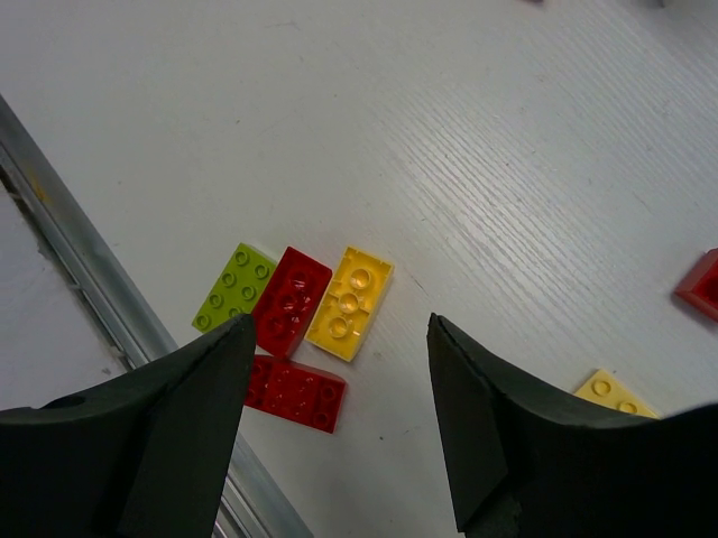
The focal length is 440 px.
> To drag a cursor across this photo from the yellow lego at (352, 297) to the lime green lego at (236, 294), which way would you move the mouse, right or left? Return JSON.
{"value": "left"}
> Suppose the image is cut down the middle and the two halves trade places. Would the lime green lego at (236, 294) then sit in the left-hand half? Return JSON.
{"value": "no"}
